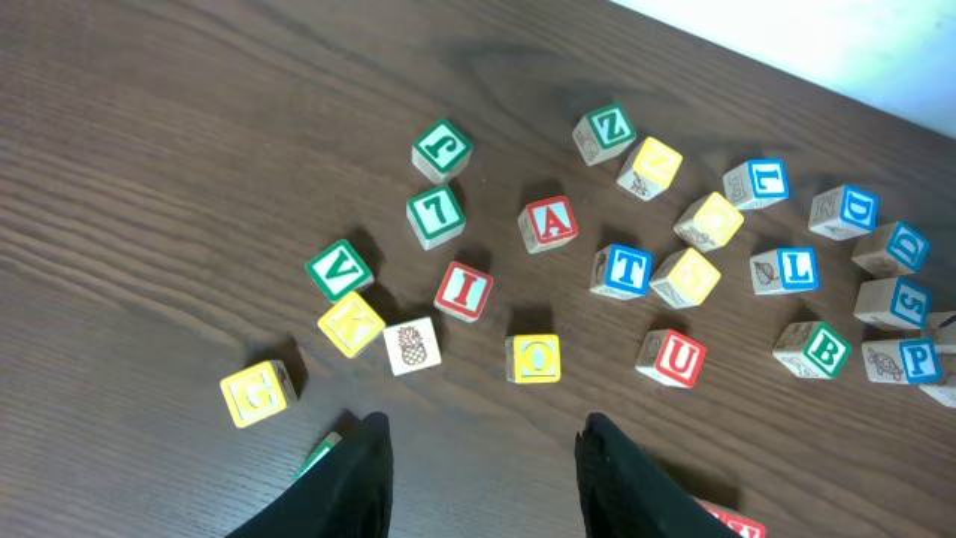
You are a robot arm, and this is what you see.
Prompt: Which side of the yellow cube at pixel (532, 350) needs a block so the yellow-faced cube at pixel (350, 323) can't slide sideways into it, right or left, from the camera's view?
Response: left

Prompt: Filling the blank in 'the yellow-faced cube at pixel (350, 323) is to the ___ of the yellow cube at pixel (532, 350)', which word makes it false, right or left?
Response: right

